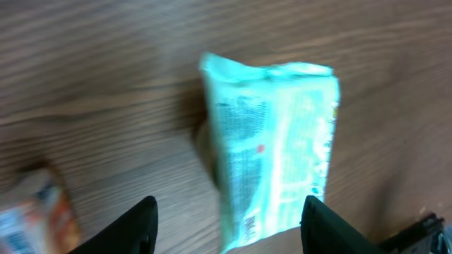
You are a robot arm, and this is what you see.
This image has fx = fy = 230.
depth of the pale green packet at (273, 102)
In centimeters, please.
Roughly 11.5 cm.

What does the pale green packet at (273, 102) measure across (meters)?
I'd say 0.068 m.

